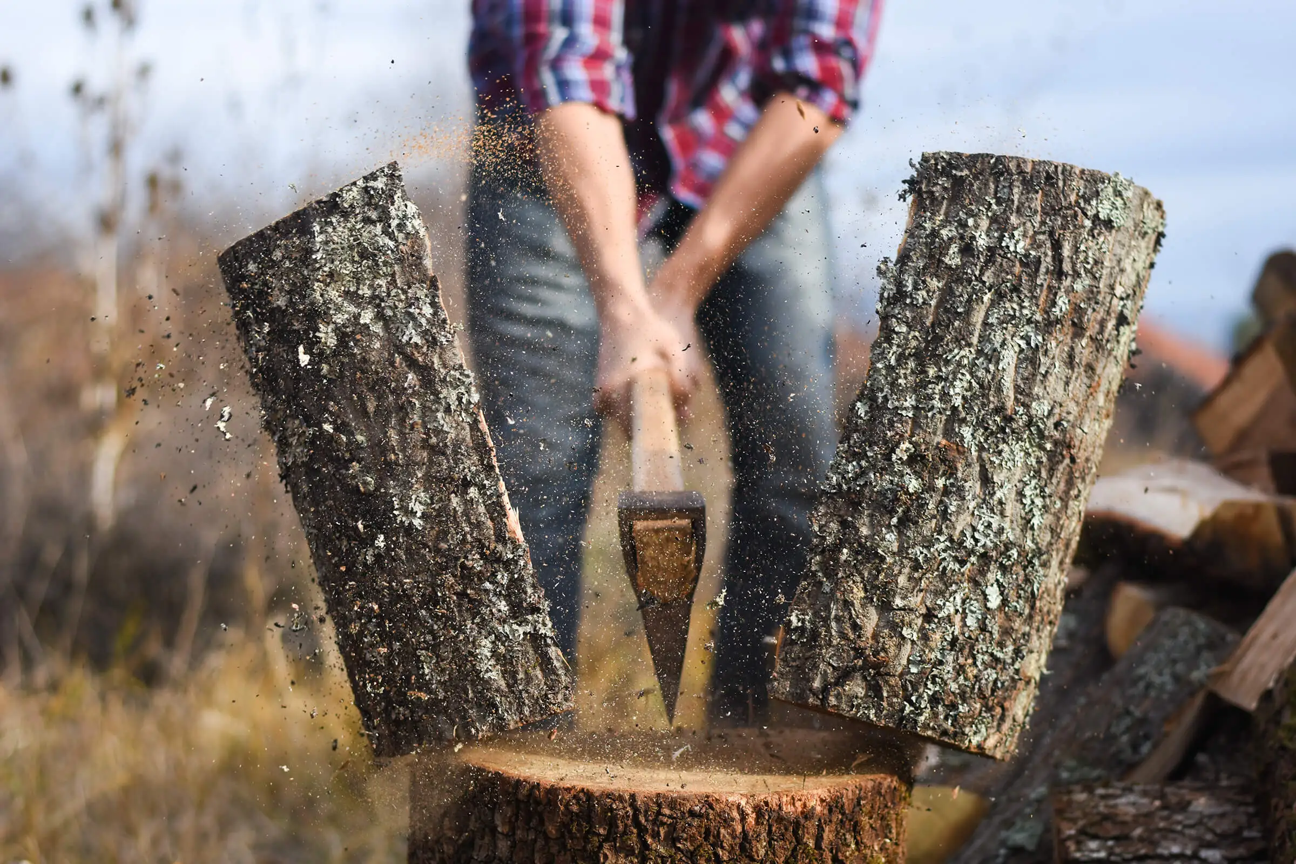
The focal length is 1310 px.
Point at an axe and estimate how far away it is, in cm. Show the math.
Position in the image: (661, 530)
Edges: (651, 369), (672, 722)
Size in the image = sqrt((672 - 651)**2 + (722 - 369)**2) = 354 px
Actual size ~ 23.0 cm
Distance = focal length * actual size / size in the image = 1310 * 23.0 / 354 = 85.1 cm
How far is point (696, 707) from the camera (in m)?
0.947
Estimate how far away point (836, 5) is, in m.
0.972
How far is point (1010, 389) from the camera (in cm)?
84.4
